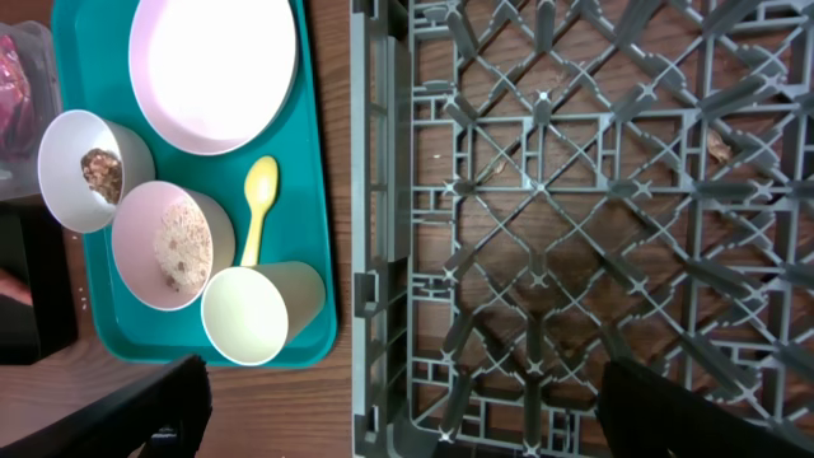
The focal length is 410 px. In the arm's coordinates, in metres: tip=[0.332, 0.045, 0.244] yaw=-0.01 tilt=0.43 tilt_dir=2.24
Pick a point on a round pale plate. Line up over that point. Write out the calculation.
Round pale plate: pixel (213, 46)
Where the gripper would land: (491, 243)
Error right in the image ≈ -0.266 m
Error up in the image ≈ 0.178 m
Image right, in the arm's axes = (cos(yaw), sin(yaw)) = (cos(-0.01), sin(-0.01)) = (1.000, -0.010)
Image up, in the arm's axes = (-sin(yaw), cos(yaw)) = (0.010, 1.000)
Move = error right * image right + error up * image up = -0.266 * (1.000, -0.010) + 0.178 * (0.010, 1.000) = (-0.264, 0.181) m
New position = tip + move = (0.332, 0.045) + (-0.264, 0.181) = (0.068, 0.226) m
Length of the move = sqrt((-0.264)^2 + 0.181^2) = 0.320 m
Lined up already (within 0.02 m)? 0.320 >= 0.02, so no
